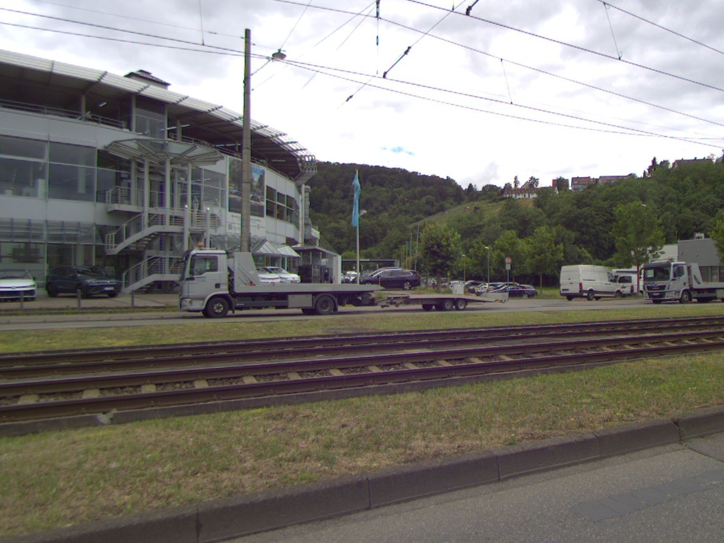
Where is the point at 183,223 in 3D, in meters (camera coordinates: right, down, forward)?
(-10.17, -2.66, 31.93)

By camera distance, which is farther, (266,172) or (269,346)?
(266,172)

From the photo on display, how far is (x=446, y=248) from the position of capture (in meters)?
38.2

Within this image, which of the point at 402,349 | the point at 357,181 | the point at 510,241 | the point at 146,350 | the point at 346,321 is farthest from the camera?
the point at 510,241

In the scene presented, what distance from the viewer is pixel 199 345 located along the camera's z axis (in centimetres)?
1088

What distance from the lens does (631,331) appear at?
11247 millimetres

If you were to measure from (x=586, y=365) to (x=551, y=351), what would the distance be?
7.92 ft

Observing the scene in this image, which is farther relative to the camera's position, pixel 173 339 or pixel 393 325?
pixel 393 325

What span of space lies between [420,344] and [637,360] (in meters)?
3.93

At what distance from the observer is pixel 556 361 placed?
7.72 metres

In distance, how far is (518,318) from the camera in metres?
15.1

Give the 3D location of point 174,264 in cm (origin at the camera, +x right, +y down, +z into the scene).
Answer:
(-1239, -44, 3725)

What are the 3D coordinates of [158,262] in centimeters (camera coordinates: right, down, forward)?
(-1327, -58, 3675)

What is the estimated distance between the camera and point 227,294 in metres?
21.5

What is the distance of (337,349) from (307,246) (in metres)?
68.0

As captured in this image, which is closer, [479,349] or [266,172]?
[479,349]

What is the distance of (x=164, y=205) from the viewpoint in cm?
3309

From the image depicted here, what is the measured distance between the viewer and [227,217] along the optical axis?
40.9 m

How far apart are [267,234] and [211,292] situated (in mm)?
24608

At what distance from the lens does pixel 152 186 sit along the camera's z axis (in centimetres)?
3669

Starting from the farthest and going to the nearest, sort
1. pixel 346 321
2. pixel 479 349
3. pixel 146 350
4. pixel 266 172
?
pixel 266 172
pixel 346 321
pixel 146 350
pixel 479 349

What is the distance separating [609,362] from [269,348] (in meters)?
5.79

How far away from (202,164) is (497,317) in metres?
29.3
